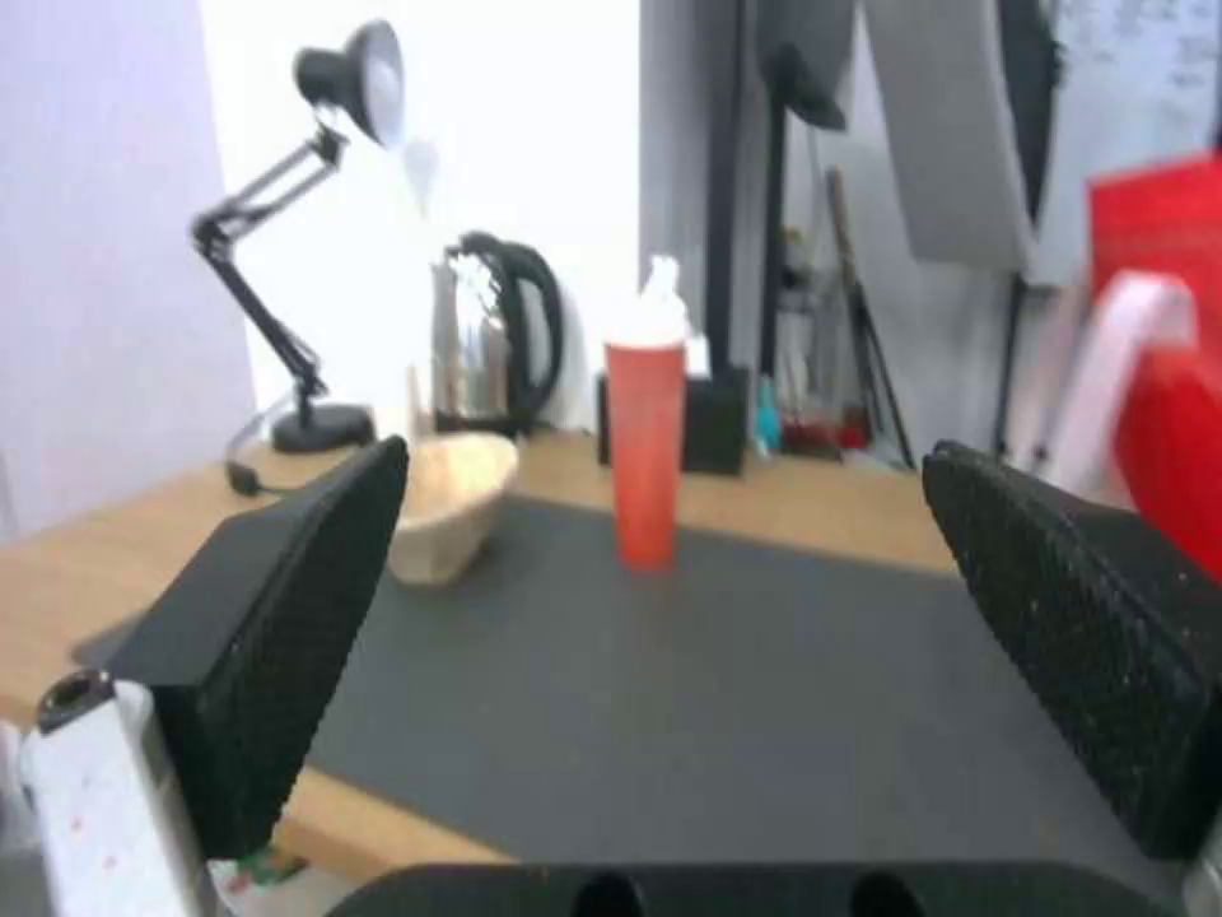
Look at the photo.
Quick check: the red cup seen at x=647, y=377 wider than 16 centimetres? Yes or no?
No
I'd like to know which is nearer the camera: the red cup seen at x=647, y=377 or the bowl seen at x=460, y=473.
red cup
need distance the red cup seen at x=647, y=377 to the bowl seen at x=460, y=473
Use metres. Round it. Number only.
0.26
